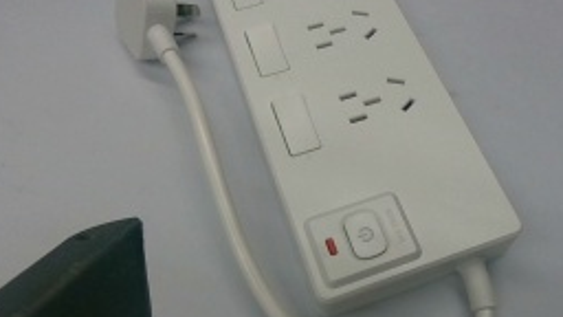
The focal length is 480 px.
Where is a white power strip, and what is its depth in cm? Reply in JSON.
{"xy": [352, 106], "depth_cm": 20.7}
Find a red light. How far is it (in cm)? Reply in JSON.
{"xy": [330, 247], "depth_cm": 17.8}
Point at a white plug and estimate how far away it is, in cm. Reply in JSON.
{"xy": [141, 7], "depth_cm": 22.2}
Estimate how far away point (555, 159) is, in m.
0.225
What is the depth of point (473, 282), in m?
0.187
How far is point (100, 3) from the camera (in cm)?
26.9
